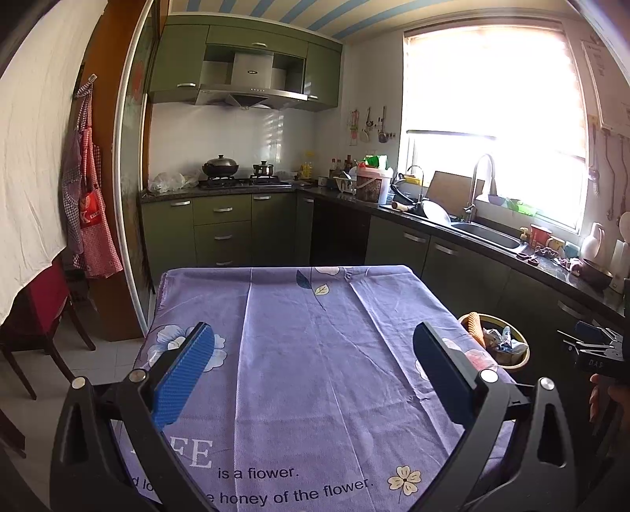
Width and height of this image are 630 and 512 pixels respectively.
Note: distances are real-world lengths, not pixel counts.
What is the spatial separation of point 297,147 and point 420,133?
132.1 centimetres

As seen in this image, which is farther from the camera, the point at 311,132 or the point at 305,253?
the point at 311,132

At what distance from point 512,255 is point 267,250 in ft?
5.83

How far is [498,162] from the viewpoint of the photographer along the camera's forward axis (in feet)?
3.57

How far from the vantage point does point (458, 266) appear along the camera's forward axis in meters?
0.88

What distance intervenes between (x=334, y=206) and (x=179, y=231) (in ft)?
3.73

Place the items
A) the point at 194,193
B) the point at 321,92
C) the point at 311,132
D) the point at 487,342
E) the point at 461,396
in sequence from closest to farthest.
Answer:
the point at 461,396, the point at 487,342, the point at 194,193, the point at 321,92, the point at 311,132

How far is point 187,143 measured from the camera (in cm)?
181.2

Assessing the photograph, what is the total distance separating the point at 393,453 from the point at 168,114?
2496 millimetres

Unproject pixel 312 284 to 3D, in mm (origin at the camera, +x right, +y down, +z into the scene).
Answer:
(0, 63, 579)

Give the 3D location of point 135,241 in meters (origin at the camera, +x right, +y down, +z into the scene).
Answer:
(-1.142, -0.111, 1.256)

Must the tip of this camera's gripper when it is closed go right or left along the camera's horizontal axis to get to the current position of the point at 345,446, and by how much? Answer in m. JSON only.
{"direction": "right", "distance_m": 0.038}

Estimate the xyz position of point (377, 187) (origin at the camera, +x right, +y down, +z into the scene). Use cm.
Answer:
(38.6, -42.0, 135.7)

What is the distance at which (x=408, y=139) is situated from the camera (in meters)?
1.65

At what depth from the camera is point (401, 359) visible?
354mm

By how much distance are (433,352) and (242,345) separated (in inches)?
13.34

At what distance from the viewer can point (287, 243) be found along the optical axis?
2120mm

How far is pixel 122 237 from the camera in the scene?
931mm

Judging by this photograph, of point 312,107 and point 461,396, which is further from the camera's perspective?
point 312,107

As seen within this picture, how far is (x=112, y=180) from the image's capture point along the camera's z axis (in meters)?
0.81

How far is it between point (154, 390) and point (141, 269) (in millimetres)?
1713

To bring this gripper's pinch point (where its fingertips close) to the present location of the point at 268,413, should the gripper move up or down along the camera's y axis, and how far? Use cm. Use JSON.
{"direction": "down", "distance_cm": 15.7}

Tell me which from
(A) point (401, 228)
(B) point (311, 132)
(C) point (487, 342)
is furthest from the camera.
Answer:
(B) point (311, 132)

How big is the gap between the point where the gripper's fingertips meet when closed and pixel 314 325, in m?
0.32

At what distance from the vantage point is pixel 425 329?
0.315 feet

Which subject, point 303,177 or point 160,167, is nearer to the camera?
point 160,167

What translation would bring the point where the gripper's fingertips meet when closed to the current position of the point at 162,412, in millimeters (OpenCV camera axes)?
(-52, 18, -72)
